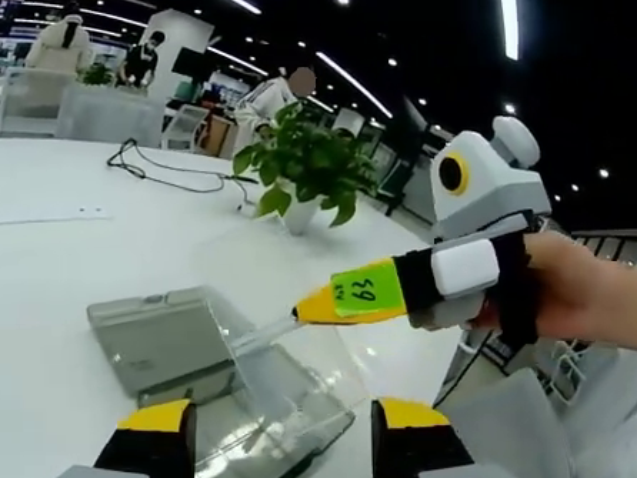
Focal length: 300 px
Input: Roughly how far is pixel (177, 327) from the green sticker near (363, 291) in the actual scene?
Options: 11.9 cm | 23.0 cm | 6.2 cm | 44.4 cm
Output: 23.0 cm
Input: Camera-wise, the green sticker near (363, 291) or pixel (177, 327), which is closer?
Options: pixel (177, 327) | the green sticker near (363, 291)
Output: the green sticker near (363, 291)
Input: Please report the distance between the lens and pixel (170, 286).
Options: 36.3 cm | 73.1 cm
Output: 36.3 cm
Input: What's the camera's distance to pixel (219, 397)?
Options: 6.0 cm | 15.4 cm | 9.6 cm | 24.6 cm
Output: 24.6 cm
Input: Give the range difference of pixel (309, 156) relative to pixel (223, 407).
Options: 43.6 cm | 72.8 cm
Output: 43.6 cm
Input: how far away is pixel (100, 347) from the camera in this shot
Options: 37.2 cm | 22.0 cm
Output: 22.0 cm
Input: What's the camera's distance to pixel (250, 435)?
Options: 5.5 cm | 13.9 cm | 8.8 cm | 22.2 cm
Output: 22.2 cm
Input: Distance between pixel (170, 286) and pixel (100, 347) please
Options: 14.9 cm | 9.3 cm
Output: 14.9 cm
